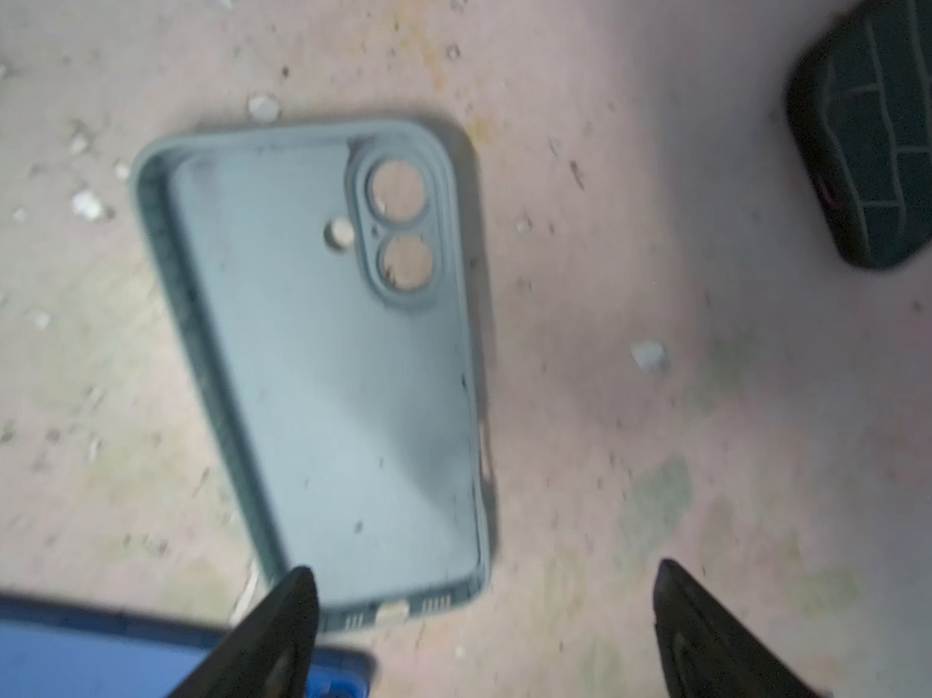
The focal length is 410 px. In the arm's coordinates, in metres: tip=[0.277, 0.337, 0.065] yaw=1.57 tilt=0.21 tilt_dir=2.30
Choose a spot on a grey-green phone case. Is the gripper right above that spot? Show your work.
Grey-green phone case: pixel (340, 375)
Going straight down, the gripper lands at: (449, 459)
Gap right in the image ≈ -0.033 m
Gap up in the image ≈ 0.032 m
Image right, in the arm's axes = (cos(yaw), sin(yaw)) = (cos(1.57), sin(1.57)) = (0.001, 1.000)
Image up, in the arm's axes = (-sin(yaw), cos(yaw)) = (-1.000, 0.001)
Move = gap right · image right + gap up · image up = -0.033 · (0.001, 1.000) + 0.032 · (-1.000, 0.001) = (-0.032, -0.033) m
New position = tip + move = (0.277, 0.337) + (-0.032, -0.033) = (0.245, 0.304) m
Distance to move = √((-0.032)² + (-0.033)²) = 0.046 m
Lined up (within 0.02 m)? 0.046 ≥ 0.02, so no
